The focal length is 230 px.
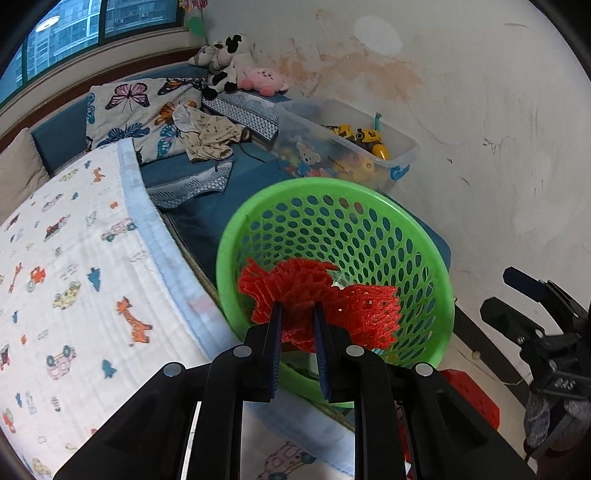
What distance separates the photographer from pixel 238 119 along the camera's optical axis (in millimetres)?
890

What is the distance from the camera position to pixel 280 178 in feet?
2.60

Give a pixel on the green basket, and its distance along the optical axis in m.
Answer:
[236, 221], 0.224 m

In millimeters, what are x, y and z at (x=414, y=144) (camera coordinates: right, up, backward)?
(409, 337, -665)

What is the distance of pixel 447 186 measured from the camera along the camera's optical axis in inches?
26.13

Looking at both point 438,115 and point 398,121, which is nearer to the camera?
point 438,115

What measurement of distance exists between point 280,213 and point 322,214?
0.226 ft

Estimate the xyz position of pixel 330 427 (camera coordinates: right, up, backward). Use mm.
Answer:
(27, -140, -127)

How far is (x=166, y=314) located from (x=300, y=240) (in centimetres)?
23.6

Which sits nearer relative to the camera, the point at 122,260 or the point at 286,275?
the point at 286,275

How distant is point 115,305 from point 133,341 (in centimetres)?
4.2

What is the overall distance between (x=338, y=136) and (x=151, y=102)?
0.85 meters

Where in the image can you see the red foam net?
(355, 306)

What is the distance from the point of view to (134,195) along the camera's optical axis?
0.24m

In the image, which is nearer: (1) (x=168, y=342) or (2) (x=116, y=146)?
(1) (x=168, y=342)

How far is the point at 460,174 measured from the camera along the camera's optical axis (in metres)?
0.61

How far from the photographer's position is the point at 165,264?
19.3cm

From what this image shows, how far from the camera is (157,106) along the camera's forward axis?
0.75 meters

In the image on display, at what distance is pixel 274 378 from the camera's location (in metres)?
0.07
